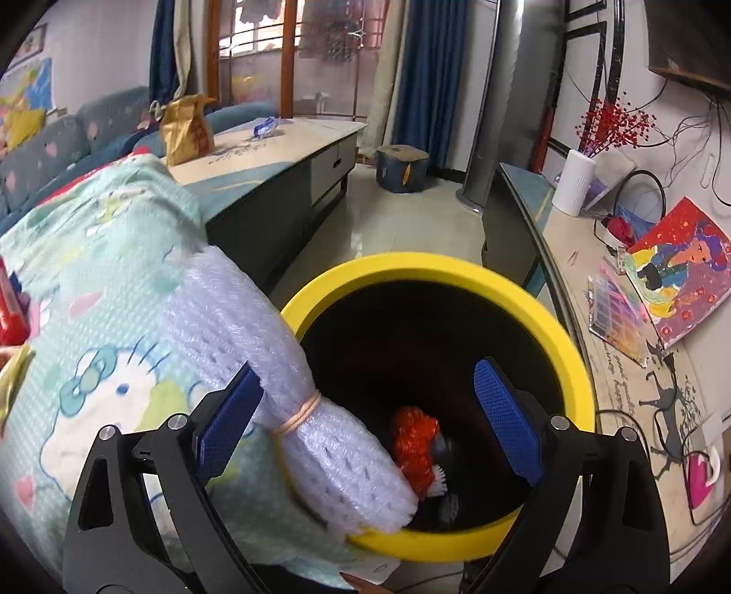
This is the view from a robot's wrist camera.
Along the viewing direction, how far away is the point at 384,517? Roughly is fine. approximately 10 centimetres
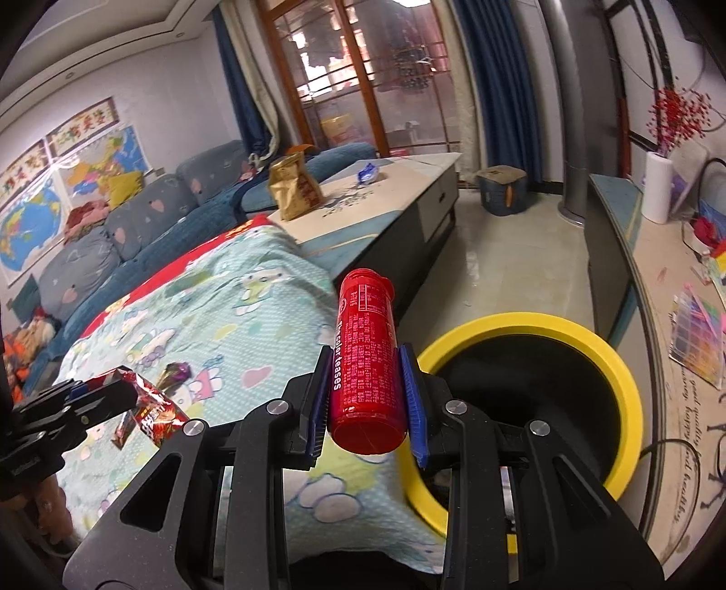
Along the viewing direction, how far away is the point at 576,402? Roughly is fine. approximately 26 centimetres
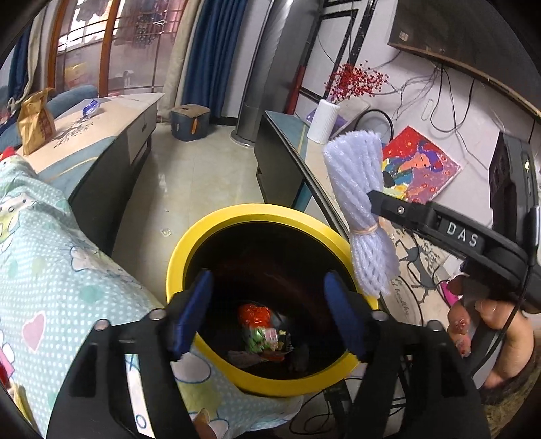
Along the viewing direction, how far away is the point at 291,63? Roughly is fine. approximately 127 centimetres
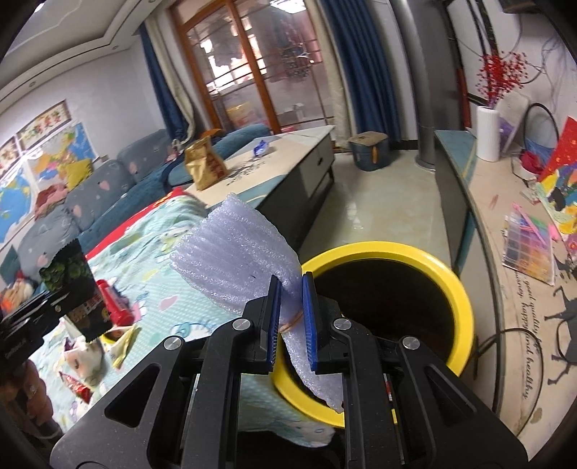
Along the viewing direction, how far away is the point at 468,274? Roughly is fine. approximately 46 centimetres
